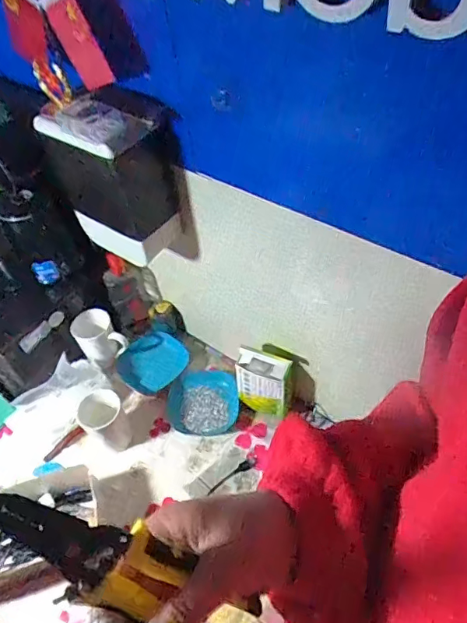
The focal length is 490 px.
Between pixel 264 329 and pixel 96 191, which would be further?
pixel 264 329

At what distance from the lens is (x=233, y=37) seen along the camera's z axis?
0.488 m

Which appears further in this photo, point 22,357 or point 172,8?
point 22,357

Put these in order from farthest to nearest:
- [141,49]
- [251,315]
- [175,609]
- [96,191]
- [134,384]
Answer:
[134,384] → [251,315] → [96,191] → [141,49] → [175,609]

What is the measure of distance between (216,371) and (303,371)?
0.632ft

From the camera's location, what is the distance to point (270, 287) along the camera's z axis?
82.9cm

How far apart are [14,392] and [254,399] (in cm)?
51.0

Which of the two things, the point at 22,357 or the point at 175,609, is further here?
the point at 22,357

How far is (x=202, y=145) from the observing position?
65.6 cm

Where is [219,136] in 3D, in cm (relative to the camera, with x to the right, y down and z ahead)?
(-1.8, -22.6, 63.0)

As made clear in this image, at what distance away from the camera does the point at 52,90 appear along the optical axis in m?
0.657

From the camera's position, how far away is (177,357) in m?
1.023

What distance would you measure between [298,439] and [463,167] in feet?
1.142

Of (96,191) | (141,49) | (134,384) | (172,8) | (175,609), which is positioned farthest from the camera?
(134,384)

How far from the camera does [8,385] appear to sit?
3.342 ft

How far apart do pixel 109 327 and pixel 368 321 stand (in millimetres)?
508

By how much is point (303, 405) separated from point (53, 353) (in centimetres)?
51.9

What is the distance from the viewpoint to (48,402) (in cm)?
91.8

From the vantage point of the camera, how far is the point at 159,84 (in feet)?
1.988

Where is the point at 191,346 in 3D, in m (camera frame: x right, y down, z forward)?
(-0.092, 0.077, 1.055)

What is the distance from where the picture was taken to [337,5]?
406 mm

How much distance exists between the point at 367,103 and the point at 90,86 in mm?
368

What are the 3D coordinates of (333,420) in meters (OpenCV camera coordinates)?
(0.194, 0.211, 0.945)
